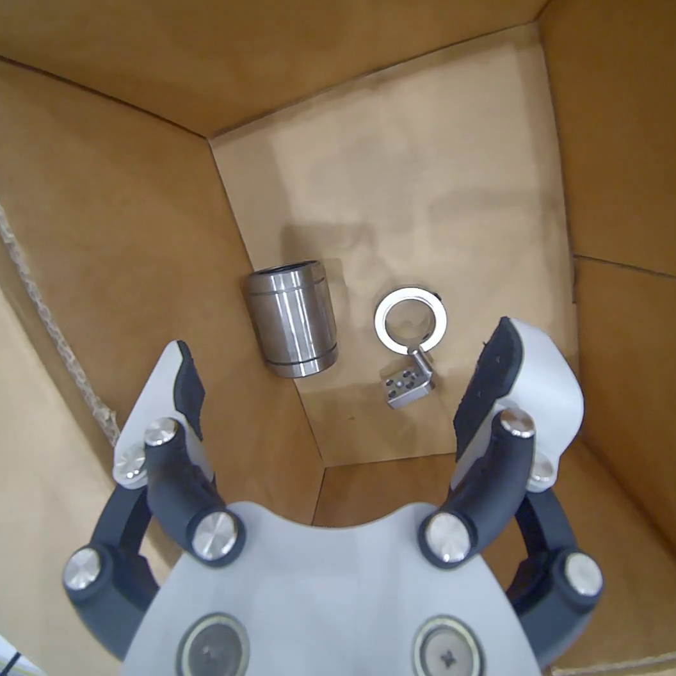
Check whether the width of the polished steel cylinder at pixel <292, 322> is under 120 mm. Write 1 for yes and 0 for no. 1
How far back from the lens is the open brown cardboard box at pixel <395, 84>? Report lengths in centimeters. It's roughly 18.2 cm from the lens.
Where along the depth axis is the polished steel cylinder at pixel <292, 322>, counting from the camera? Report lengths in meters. The depth is 0.188 m.
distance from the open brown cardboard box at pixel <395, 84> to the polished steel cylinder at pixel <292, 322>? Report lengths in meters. ~0.161 m
